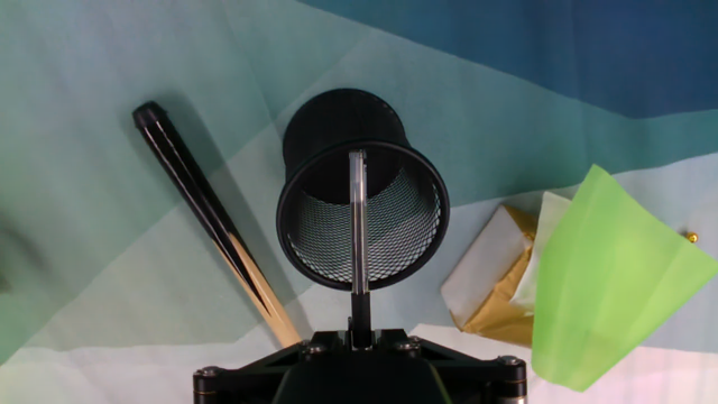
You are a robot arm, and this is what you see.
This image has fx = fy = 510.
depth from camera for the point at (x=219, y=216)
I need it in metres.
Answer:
0.339 m.
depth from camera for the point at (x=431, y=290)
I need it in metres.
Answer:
0.415 m.
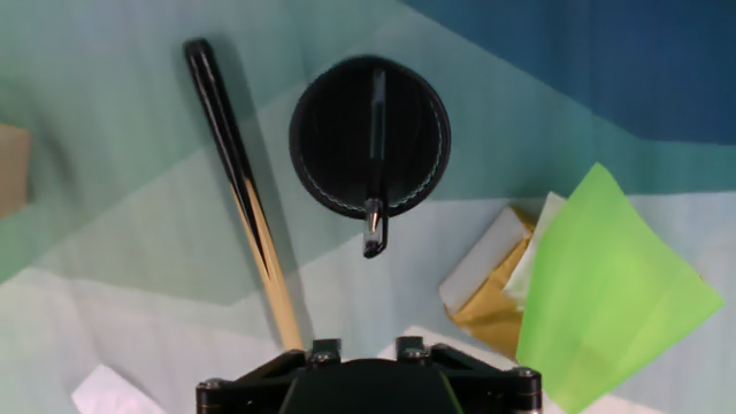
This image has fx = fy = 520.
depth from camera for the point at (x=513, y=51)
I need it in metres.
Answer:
0.364 m.
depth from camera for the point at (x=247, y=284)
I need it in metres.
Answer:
0.420 m.
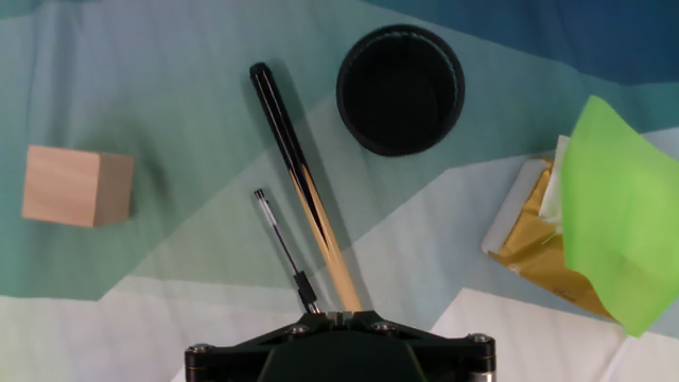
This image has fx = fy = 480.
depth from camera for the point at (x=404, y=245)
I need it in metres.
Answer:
0.404 m.
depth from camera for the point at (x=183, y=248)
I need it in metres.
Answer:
0.412 m.
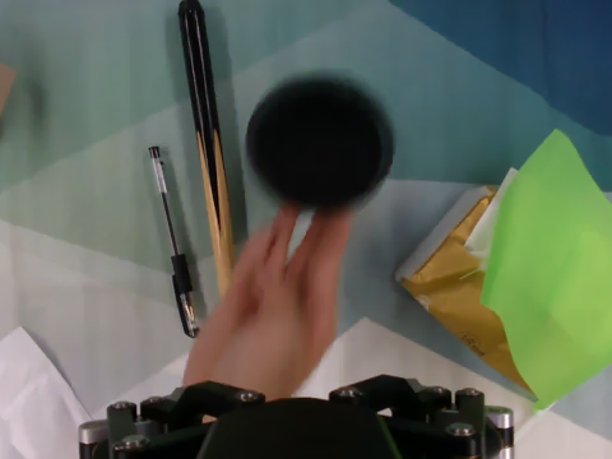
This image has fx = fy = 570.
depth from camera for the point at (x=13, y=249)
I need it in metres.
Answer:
0.440 m.
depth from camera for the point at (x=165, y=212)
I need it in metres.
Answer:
0.441 m.
